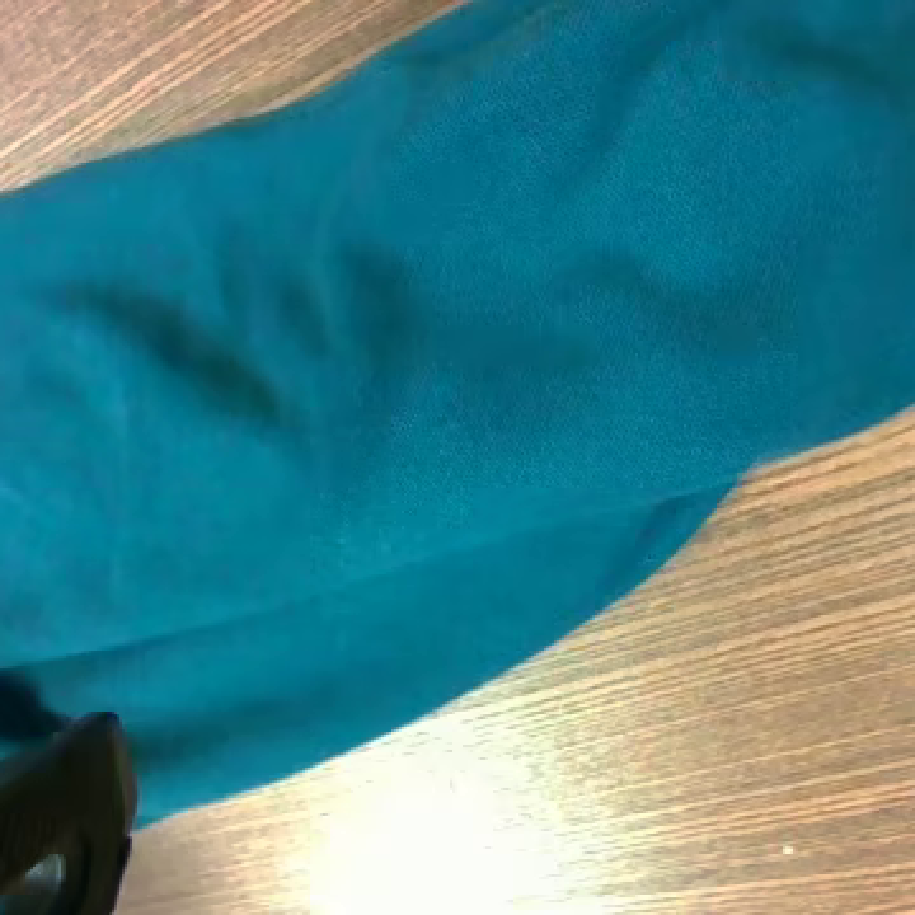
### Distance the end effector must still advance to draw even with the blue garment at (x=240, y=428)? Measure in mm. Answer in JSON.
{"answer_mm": 129}

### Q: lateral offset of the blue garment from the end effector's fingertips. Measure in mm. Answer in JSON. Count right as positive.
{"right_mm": -82}

